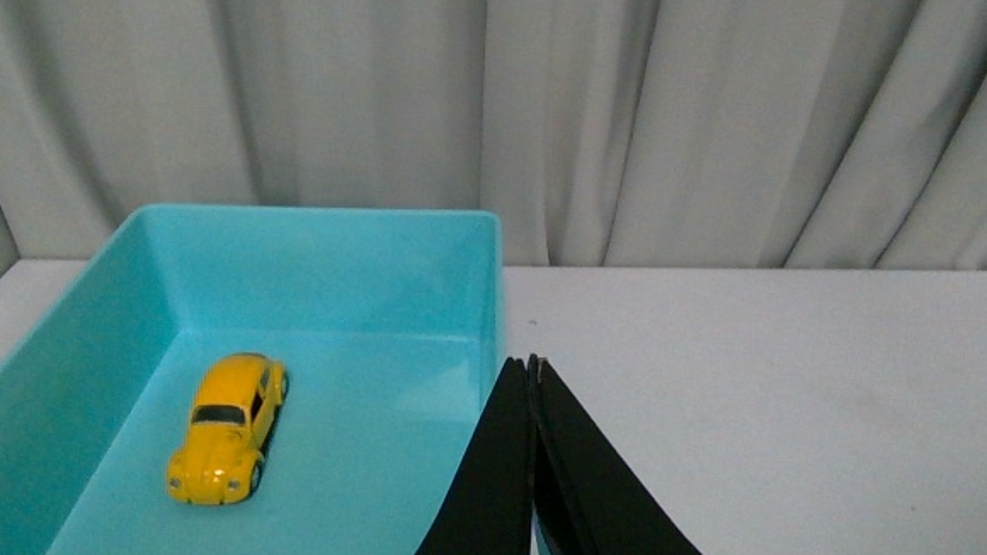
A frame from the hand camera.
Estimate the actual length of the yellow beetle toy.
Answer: close to 8.9 cm
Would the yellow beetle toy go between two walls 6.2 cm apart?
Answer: yes
